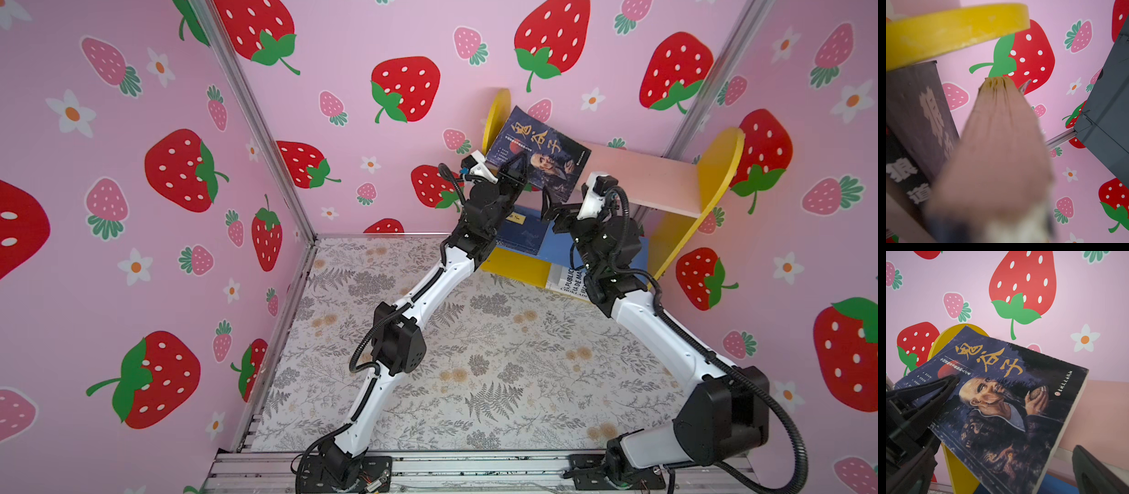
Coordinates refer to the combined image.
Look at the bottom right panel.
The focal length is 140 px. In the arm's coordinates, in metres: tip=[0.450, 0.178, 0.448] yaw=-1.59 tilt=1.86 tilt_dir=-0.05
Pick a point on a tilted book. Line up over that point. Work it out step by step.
Tilted book: at (1011, 408)
Going straight down, the gripper lands at: (1006, 489)
Error right in the image ≈ 0.011 m
Error up in the image ≈ 0.049 m
Image right, in the arm's axes = (cos(yaw), sin(yaw)) = (cos(-1.59), sin(-1.59)) = (-0.019, -1.000)
Image up, in the arm's axes = (-sin(yaw), cos(yaw)) = (1.000, -0.019)
Move = error right × image right + error up × image up = 0.011 × (-0.019, -1.000) + 0.049 × (1.000, -0.019) = (0.049, -0.012) m
New position = tip + move = (0.450, 0.178) + (0.049, -0.012) = (0.499, 0.166) m
Distance to move = √(0.049² + (-0.012)²) = 0.050 m
Lined up to begin with (within 0.02 m)? 0.050 ≥ 0.02, so no
